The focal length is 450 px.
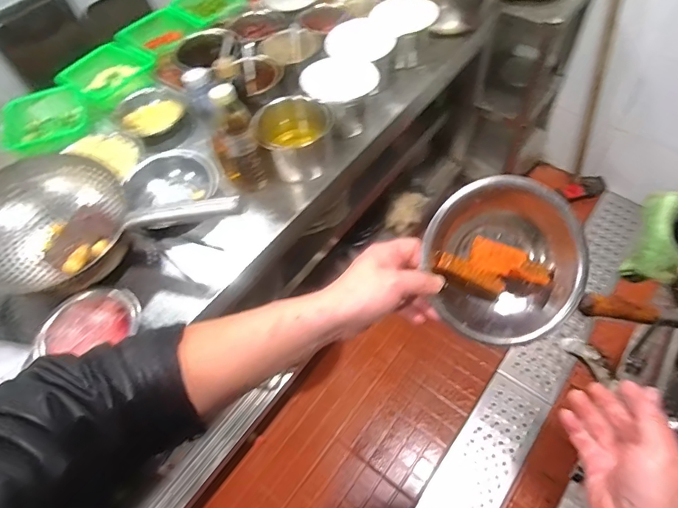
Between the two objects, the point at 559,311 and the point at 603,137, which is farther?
the point at 603,137

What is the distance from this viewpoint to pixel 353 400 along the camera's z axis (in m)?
1.54

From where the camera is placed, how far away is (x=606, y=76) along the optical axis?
1.59 m

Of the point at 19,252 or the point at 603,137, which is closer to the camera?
the point at 19,252

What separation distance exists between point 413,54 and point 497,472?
124.9 cm

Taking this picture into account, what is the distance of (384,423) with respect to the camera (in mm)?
1483

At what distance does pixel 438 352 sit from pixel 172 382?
136.1 cm

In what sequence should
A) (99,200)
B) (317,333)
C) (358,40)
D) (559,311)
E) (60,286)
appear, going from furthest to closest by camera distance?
(358,40) → (99,200) → (60,286) → (559,311) → (317,333)

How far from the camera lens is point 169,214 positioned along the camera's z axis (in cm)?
74.7

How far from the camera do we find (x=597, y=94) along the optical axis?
1.61m

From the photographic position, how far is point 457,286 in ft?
1.58

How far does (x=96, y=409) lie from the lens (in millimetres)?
330

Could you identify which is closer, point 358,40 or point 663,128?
point 358,40

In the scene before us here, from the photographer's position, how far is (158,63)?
3.682 ft

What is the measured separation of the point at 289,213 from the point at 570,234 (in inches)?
22.98

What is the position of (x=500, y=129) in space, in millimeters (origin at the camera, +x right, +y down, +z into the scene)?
(600, -461, 1647)

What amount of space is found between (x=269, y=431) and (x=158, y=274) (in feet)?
2.75

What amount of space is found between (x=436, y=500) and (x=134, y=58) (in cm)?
153.8

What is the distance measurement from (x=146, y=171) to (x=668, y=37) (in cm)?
163.5

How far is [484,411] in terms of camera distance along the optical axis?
1470 millimetres

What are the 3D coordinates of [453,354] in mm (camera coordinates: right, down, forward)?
(411, 360, 1592)

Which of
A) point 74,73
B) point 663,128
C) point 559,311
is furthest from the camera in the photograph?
point 663,128

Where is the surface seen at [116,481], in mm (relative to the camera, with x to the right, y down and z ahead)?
(-163, 167, 338)
